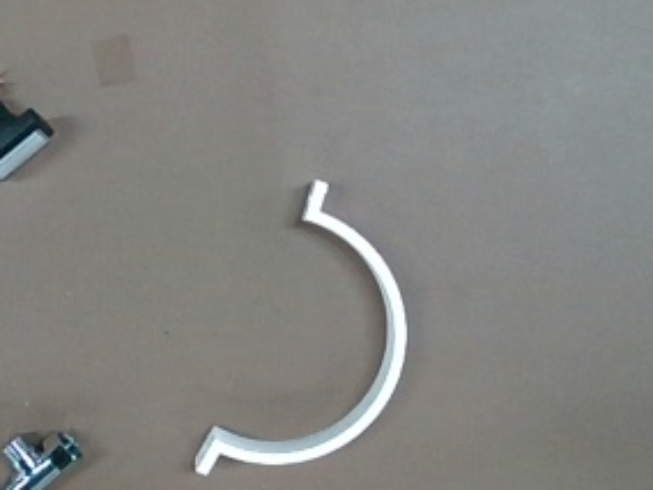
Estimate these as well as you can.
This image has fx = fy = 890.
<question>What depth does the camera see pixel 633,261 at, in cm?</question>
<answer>59.6</answer>
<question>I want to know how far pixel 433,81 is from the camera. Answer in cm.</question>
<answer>57.5</answer>
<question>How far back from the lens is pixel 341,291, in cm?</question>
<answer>57.1</answer>
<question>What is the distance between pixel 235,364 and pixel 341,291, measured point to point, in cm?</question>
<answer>8.1</answer>
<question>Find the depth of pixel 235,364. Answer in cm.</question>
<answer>56.4</answer>
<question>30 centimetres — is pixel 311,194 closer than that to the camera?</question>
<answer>No</answer>
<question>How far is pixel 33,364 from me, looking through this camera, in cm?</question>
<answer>54.6</answer>
